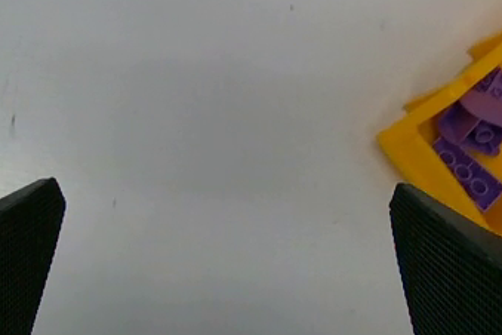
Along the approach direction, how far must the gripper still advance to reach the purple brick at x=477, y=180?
0.169 m
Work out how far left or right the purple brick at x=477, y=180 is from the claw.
0.180 m to the right
